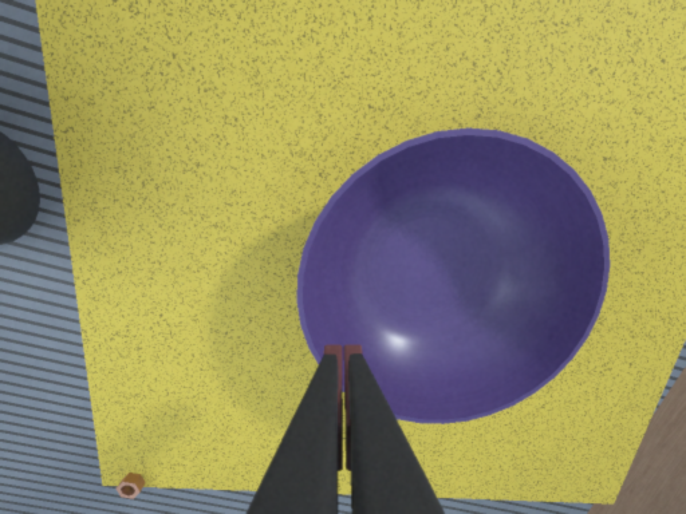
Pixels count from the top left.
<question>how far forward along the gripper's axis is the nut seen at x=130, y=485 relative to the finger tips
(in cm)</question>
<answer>7.3</answer>
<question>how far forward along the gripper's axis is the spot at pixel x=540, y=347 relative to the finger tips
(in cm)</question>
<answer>5.2</answer>
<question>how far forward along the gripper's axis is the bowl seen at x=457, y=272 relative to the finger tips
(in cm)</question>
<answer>8.8</answer>
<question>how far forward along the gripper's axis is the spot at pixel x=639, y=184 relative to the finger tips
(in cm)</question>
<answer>9.7</answer>
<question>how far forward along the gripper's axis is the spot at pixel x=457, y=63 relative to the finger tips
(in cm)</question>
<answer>9.4</answer>
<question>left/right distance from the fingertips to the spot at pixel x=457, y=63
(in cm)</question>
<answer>right 6.7</answer>
